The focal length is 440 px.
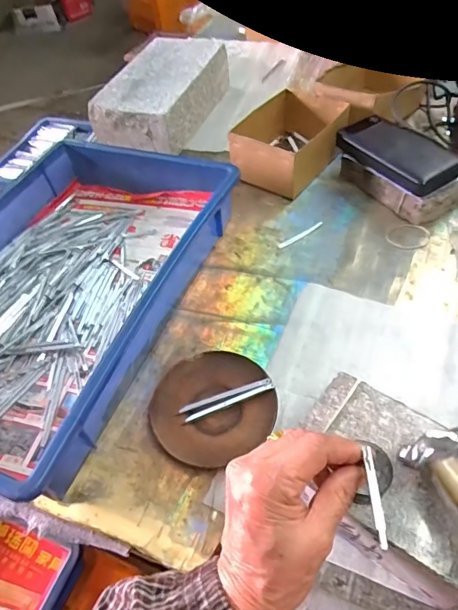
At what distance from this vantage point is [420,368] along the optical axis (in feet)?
1.40

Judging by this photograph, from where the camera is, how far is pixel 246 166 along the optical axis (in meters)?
0.61

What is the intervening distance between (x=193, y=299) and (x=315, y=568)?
326 mm

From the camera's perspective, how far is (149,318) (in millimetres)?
436

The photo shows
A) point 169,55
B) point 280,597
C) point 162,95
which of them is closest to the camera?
point 280,597

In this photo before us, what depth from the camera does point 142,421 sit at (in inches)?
16.58

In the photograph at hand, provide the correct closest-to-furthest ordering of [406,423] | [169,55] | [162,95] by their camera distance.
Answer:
[406,423] → [162,95] → [169,55]

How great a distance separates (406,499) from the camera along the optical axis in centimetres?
30.2

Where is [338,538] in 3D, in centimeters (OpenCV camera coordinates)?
(8.6, 18.3, 34.2)

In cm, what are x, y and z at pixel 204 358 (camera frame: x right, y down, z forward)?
(-2.5, 5.4, 44.6)

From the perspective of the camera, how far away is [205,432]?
40.8 centimetres

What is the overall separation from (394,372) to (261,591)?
26.1cm

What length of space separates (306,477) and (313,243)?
14.32 inches

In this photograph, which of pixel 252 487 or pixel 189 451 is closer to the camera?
pixel 252 487

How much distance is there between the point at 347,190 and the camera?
61.4 centimetres

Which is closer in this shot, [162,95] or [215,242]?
[215,242]

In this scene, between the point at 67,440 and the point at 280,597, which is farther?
the point at 67,440

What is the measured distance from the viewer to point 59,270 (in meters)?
0.54

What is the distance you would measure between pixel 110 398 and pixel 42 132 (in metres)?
1.03

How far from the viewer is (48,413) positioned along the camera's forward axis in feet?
1.42

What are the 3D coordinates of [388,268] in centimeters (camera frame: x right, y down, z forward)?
(19.2, -4.4, 52.5)

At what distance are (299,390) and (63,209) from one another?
42.8 centimetres

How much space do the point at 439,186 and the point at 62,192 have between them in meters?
0.51
